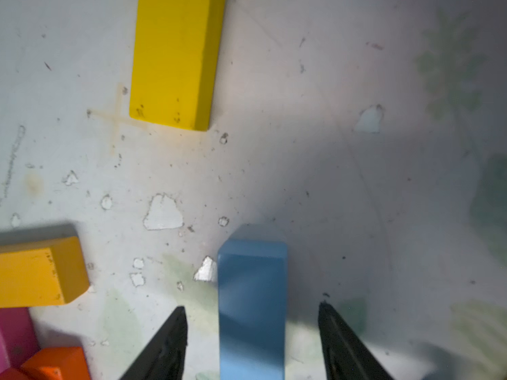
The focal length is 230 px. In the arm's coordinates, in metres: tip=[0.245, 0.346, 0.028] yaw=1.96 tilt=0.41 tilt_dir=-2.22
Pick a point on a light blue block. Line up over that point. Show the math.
Light blue block: pixel (251, 282)
Where the gripper would land: (247, 310)
Gap right in the picture: about 0.001 m
Gap up in the picture: about 0.011 m
Picture right, in the arm's axes = (cos(yaw), sin(yaw)) = (cos(1.96), sin(1.96)) = (-0.379, 0.925)
Picture up, in the arm's axes = (-sin(yaw), cos(yaw)) = (-0.925, -0.379)
Move = gap right * picture right + gap up * picture up = 0.001 * (-0.379, 0.925) + 0.011 * (-0.925, -0.379) = (-0.011, -0.003) m
Target = tip + move = (0.245, 0.346) + (-0.011, -0.003) = (0.234, 0.343) m
Distance to move = sqrt((-0.011)^2 + (-0.003)^2) = 0.011 m
Lined up before moving (within 0.02 m)? 0.011 < 0.02, so yes
